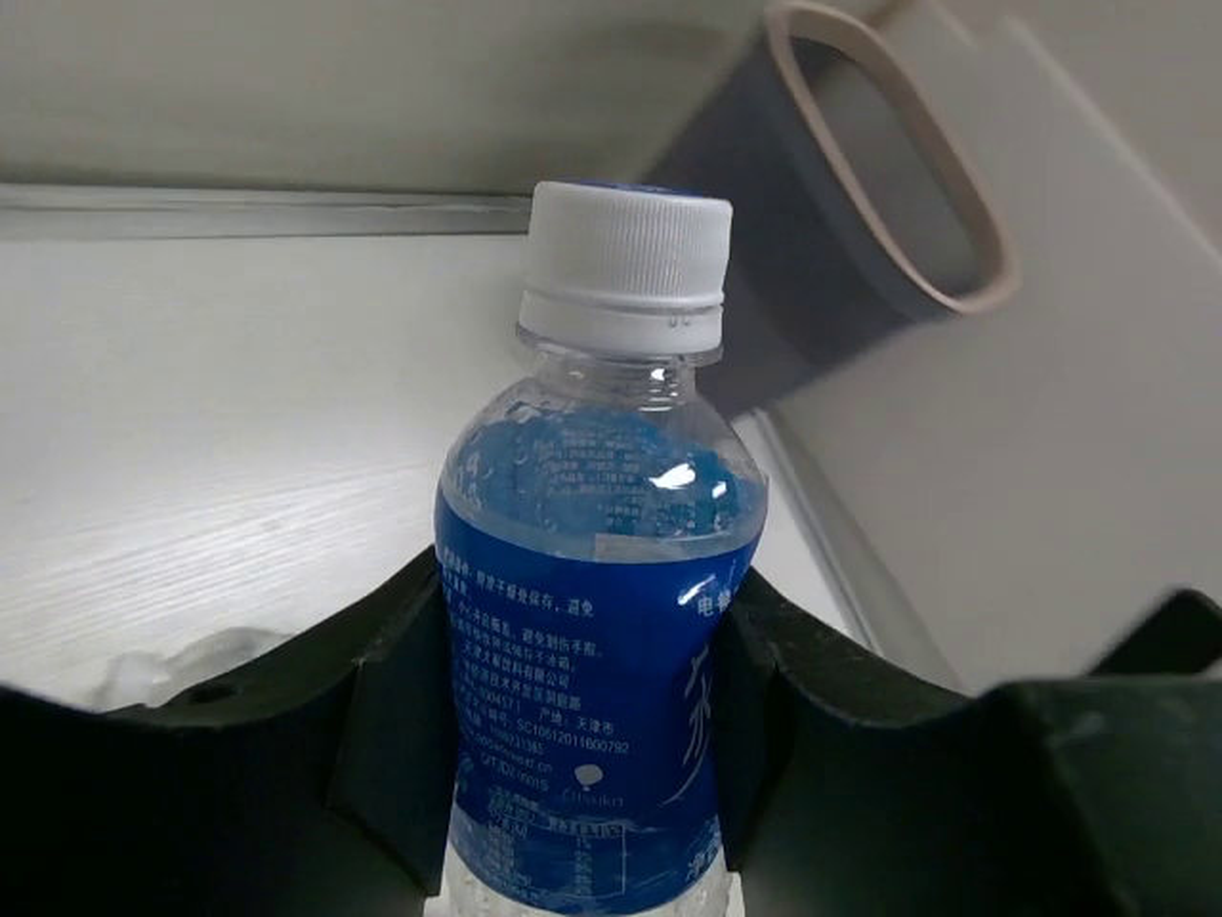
Let's figure out how wide the cap seen at 625,258 is. [cm] A rough figure will do. Spell it out. Answer: three centimetres
Find the depth of the cap seen at 625,258. [cm] A rough figure will do. Spell it out. Answer: eleven centimetres
Estimate the true distance between the cap seen at 625,258 and the bottle seen at 604,505. [cm] A rough figure will do. Spell it out. Answer: three centimetres
